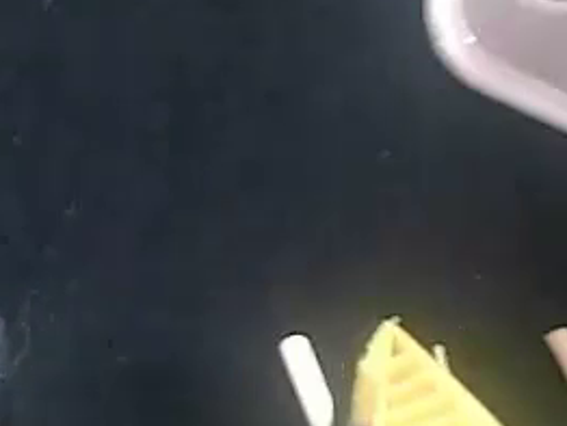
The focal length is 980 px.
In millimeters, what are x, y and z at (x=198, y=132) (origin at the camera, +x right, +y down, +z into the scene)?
(-17, -16, 196)

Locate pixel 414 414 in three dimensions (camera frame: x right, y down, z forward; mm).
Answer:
(15, 23, 116)

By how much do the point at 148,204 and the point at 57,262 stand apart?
0.070 feet

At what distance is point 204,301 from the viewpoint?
0.187 meters

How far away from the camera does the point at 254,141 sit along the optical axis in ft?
0.654

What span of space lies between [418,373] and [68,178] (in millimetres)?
88

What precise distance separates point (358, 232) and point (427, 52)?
0.142 ft

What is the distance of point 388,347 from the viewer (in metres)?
0.131

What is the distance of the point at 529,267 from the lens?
20.9 cm

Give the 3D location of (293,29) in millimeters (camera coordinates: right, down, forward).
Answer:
(2, -38, 208)

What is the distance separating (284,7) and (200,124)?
33mm

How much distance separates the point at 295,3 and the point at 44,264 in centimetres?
7.7

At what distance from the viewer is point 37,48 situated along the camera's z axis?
0.626 ft

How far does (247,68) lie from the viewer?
20.3 cm

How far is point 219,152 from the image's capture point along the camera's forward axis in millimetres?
196

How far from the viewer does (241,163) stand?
19.7 cm

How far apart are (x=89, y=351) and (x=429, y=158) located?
0.080 metres

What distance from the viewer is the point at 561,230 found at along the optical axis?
213 millimetres
